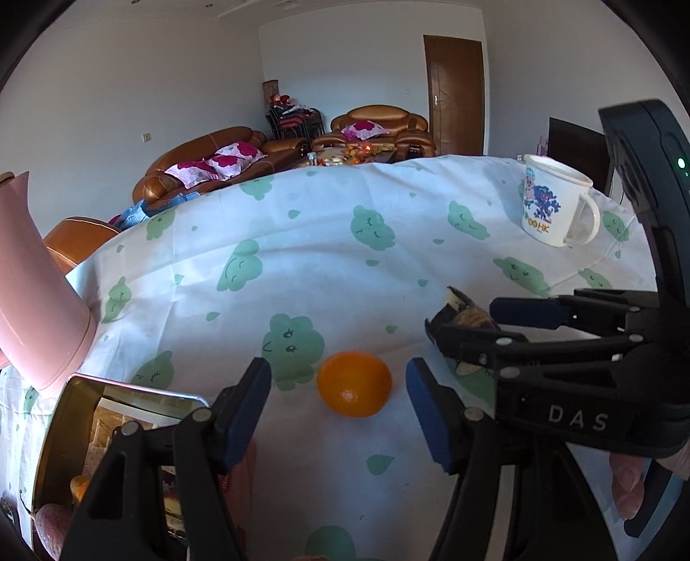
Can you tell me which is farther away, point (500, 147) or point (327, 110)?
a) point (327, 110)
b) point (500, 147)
a
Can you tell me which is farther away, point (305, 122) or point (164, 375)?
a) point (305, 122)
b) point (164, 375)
a
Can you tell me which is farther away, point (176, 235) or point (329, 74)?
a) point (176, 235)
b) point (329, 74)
b
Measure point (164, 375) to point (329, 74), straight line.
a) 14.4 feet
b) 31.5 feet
a
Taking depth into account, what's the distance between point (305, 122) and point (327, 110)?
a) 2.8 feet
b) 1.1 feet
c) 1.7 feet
c
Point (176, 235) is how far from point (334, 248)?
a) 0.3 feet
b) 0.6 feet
b
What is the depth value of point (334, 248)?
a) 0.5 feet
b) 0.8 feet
b
